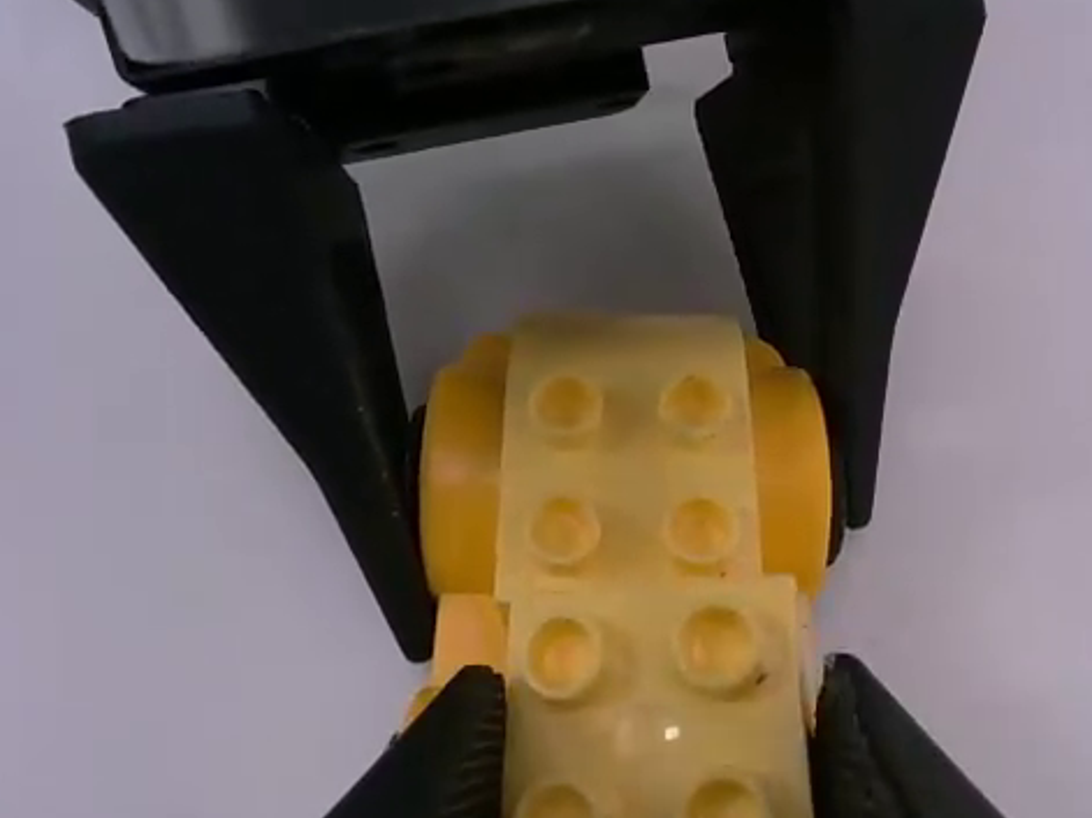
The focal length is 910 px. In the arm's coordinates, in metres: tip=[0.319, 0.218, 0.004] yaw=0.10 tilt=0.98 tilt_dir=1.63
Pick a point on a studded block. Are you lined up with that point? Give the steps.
Studded block: at (666, 742)
Going straight down, the gripper lands at: (658, 712)
Gap right in the image ≈ 0.000 m
Gap up in the image ≈ -0.004 m
Image right, in the arm's axes = (cos(yaw), sin(yaw)) = (cos(0.10), sin(0.10)) = (0.995, 0.100)
Image up, in the arm's axes = (-sin(yaw), cos(yaw)) = (-0.100, 0.995)
Move = gap right * image right + gap up * image up = 0.000 * (0.995, 0.100) + (-0.004) * (-0.100, 0.995) = (0.000, -0.004) m
New position = tip + move = (0.319, 0.218) + (0.000, -0.004) = (0.319, 0.214) m
Distance to move = sqrt(0.000^2 + (-0.004)^2) = 0.004 m
Lined up (within 0.02 m)? 0.004 < 0.02, so yes
